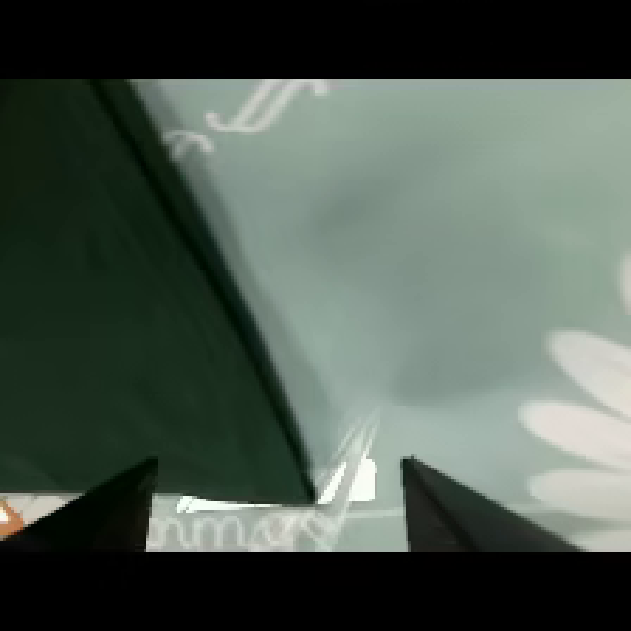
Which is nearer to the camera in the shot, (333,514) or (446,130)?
(446,130)

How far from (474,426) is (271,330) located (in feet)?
0.220

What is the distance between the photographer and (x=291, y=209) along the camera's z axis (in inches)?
6.98

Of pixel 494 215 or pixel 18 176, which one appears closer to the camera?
pixel 494 215

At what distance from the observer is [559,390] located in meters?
0.169

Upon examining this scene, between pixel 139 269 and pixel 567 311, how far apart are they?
13.0 cm

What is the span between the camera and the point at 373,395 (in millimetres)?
197

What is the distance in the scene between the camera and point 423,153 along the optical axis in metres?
0.155

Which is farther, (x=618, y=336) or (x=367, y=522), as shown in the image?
(x=367, y=522)

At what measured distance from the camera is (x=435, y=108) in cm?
14.9

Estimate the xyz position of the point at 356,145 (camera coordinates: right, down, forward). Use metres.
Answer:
(0.021, -0.051, 0.161)

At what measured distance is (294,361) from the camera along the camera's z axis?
205 millimetres

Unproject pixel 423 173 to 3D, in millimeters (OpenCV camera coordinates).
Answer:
(36, -43, 157)

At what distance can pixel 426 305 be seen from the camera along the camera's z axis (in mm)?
174

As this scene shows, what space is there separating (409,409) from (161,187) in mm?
100

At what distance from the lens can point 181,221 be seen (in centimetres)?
19.6

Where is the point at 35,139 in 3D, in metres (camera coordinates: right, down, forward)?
(-0.076, -0.067, 0.205)

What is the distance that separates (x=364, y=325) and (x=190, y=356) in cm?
6.8

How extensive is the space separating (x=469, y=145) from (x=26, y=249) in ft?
0.518

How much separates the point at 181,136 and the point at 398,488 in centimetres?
12.9

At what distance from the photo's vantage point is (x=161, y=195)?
0.195 m
